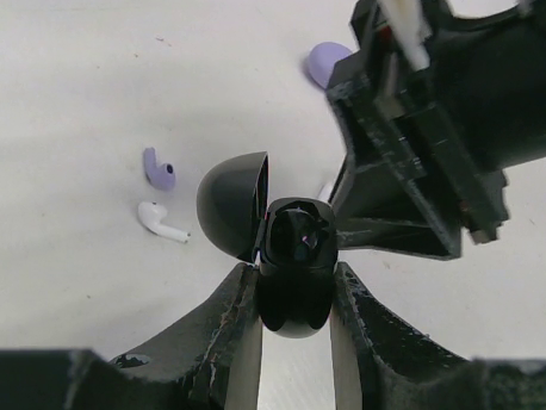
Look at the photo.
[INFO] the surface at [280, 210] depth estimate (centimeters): 12.4
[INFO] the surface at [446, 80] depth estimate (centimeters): 16.2
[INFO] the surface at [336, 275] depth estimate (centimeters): 12.6
